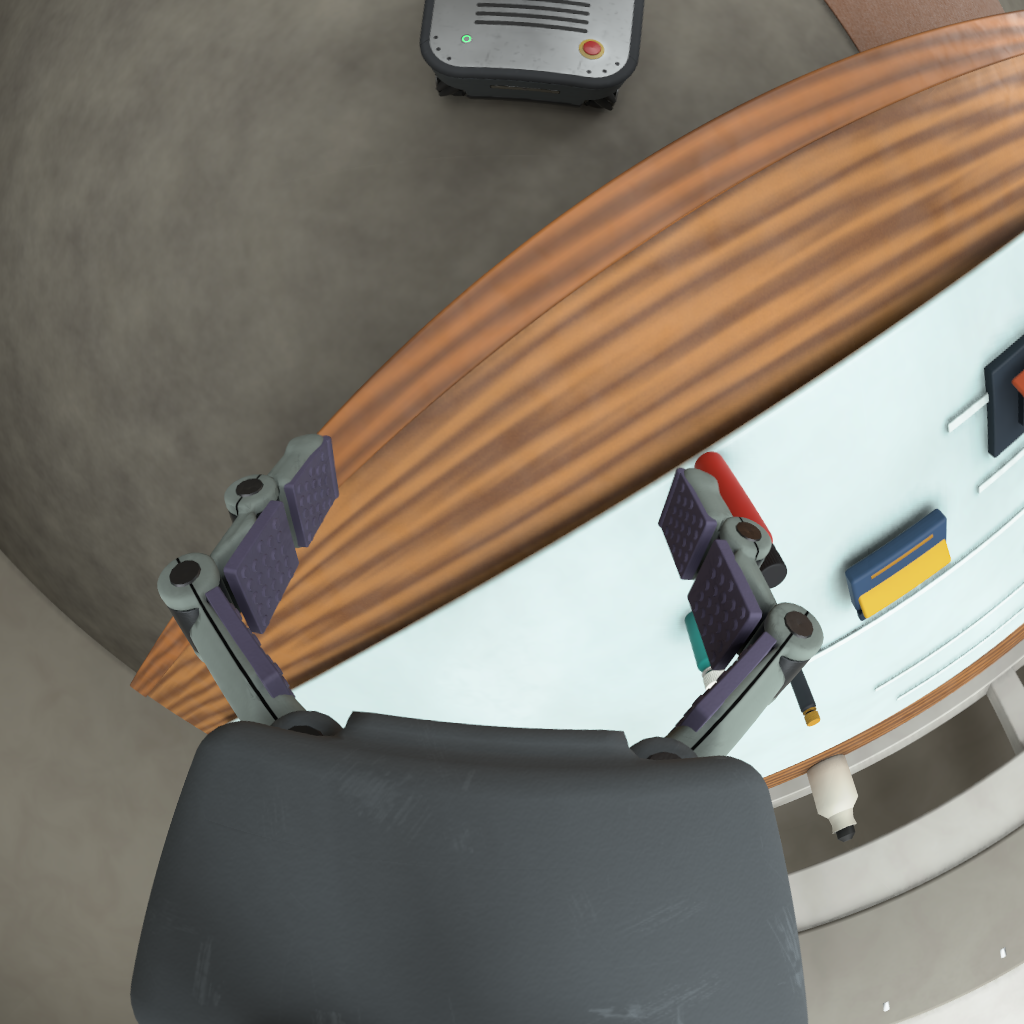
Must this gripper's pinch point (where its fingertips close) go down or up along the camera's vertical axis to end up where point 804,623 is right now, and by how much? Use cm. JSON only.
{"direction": "down", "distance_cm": 3.5}

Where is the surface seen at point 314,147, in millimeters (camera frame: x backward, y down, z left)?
(-804, -912, 494)

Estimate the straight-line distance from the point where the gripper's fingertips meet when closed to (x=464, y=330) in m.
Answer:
0.214

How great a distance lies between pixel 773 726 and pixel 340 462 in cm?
78.1

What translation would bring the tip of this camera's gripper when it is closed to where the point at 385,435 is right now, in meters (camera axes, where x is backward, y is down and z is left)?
(-0.226, -0.053, 0.102)

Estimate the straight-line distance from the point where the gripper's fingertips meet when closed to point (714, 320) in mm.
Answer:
263

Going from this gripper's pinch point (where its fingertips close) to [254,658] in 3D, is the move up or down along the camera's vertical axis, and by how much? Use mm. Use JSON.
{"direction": "down", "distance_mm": 36}

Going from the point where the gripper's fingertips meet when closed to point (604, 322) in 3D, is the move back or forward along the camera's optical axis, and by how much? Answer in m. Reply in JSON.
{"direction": "forward", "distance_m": 0.170}

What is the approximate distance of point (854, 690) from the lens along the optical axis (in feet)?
1.925

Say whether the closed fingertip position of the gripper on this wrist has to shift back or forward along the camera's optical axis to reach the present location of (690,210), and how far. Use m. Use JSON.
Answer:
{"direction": "forward", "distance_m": 0.110}

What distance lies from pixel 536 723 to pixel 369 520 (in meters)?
0.386

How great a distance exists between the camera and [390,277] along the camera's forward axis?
1.029 metres

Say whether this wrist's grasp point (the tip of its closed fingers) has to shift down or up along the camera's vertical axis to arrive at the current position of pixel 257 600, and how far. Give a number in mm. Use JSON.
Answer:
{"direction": "down", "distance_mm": 31}

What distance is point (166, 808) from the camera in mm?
2087

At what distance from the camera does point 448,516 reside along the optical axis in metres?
0.421

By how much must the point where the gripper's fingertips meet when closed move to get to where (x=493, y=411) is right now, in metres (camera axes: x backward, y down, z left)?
(-0.217, -0.070, 0.012)

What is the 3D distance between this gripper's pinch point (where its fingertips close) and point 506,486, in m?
0.260

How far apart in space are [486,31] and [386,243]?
1.920 feet

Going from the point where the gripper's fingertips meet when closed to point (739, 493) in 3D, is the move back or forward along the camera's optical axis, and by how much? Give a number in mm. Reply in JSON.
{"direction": "forward", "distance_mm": 149}

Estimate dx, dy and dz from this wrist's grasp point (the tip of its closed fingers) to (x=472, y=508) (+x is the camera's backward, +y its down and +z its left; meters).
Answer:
(-0.275, 0.007, 0.033)
